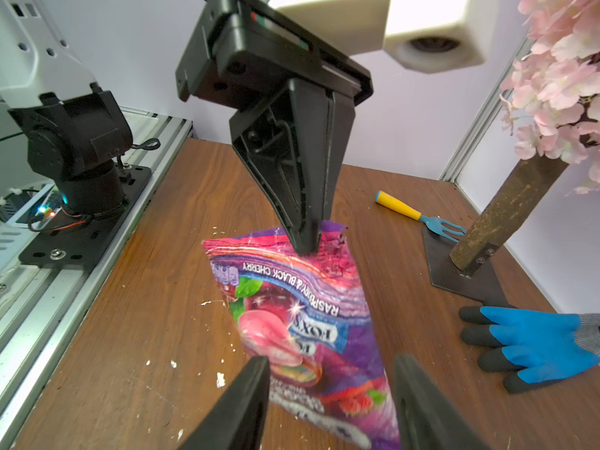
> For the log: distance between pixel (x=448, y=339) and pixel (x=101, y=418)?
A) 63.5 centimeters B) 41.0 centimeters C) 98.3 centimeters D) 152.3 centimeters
B)
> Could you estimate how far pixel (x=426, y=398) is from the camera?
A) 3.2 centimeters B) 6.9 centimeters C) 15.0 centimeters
B)
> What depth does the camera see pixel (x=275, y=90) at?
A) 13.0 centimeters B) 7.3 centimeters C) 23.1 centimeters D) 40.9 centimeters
A)
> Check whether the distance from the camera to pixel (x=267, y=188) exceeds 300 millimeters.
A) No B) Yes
A)
